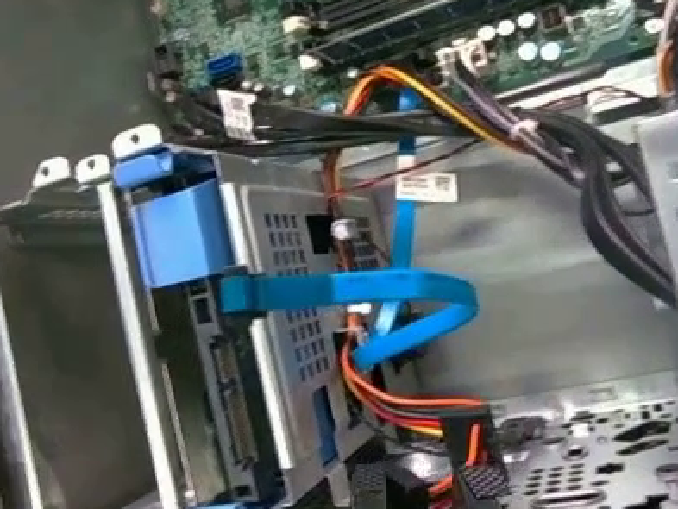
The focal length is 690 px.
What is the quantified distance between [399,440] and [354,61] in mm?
174

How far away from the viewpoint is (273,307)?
163mm

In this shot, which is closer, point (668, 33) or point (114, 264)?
point (114, 264)

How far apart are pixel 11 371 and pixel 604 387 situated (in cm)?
24.5

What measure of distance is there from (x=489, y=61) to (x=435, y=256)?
0.321ft

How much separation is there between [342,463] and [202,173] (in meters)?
0.11

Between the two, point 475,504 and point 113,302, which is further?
point 113,302

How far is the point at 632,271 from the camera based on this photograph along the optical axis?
19.1 cm

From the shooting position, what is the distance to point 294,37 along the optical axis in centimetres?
34.3

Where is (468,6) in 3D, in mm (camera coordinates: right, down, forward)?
(56, -107, 289)

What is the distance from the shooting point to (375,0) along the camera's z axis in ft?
1.05

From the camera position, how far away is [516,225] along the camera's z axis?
32.5 centimetres

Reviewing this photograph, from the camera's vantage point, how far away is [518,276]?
0.33 metres

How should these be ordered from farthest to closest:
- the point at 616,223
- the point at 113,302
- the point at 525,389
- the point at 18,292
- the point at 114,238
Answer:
the point at 525,389 > the point at 113,302 > the point at 18,292 > the point at 114,238 > the point at 616,223

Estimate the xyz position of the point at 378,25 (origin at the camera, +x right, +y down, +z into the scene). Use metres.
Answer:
(0.018, -0.103, 0.302)

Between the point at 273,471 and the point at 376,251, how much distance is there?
0.409 ft

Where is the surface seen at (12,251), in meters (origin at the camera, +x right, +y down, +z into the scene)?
(-0.121, -0.001, 0.262)

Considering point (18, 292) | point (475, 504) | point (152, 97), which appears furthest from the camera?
point (152, 97)

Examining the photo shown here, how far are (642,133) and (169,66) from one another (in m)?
0.27

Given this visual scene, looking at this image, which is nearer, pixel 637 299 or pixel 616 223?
pixel 616 223

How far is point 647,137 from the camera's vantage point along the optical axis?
0.495 feet

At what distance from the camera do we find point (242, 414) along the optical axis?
0.21m

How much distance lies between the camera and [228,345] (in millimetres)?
212
